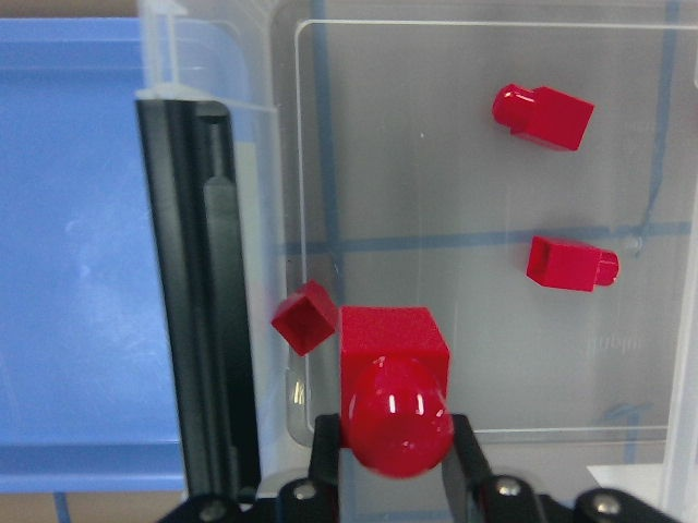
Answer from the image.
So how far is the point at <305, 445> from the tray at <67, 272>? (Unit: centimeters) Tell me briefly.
22.2 cm

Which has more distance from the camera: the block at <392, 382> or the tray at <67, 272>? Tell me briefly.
The farther one is the tray.

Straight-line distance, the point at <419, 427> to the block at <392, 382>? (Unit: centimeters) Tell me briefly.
About 1.4 cm, straight-line.

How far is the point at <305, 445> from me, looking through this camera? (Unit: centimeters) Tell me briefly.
Maybe 40.2 cm.

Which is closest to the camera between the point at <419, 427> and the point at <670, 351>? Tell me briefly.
Pretty sure it's the point at <419, 427>.

